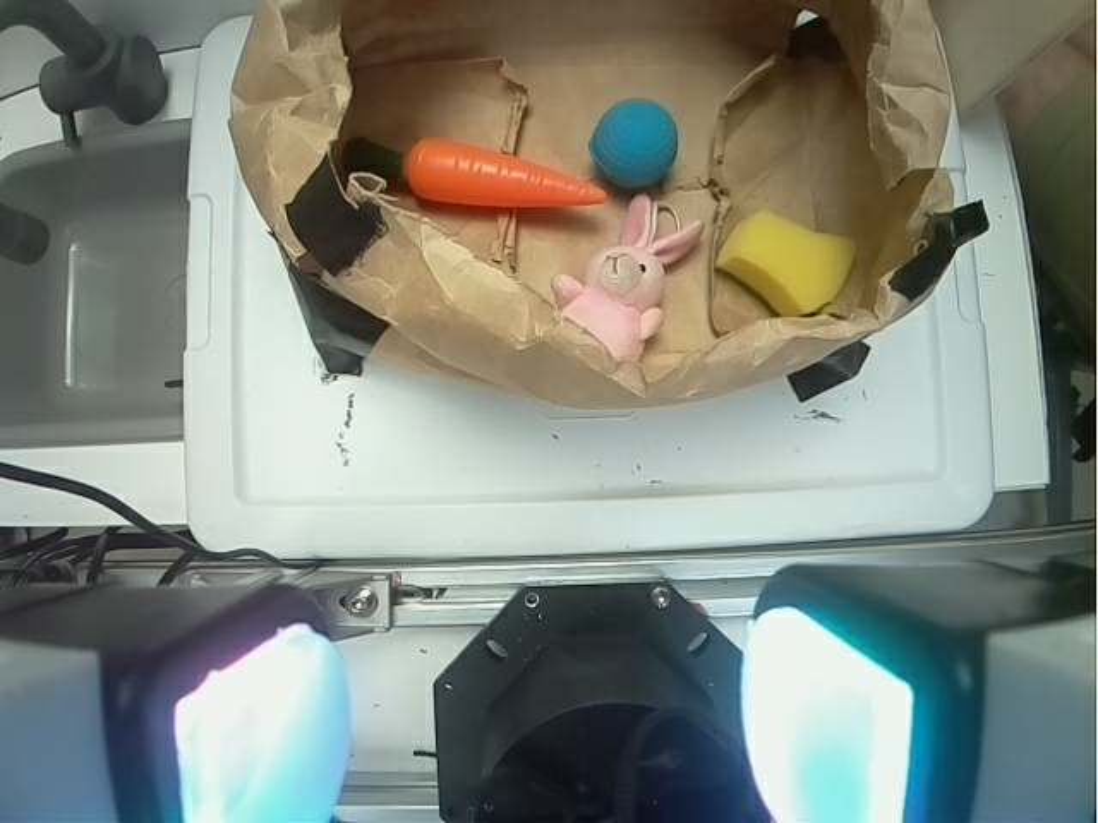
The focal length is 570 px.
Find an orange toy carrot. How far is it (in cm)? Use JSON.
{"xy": [440, 170], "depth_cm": 26.1}
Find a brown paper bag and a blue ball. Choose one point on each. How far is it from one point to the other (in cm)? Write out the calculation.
Brown paper bag: pixel (826, 138), depth ≈ 27.1 cm
Blue ball: pixel (635, 141), depth ≈ 25.8 cm
Gap across the image ≈ 10.0 cm
Depth gap = 27.1 − 25.8 = 1.3 cm
Total distance = √(gap across the image² + depth gap²) = √(10.0² + 1.3²) = 10.1 cm
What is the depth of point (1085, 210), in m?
0.25
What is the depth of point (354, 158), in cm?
26.9
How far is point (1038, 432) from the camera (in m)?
0.27
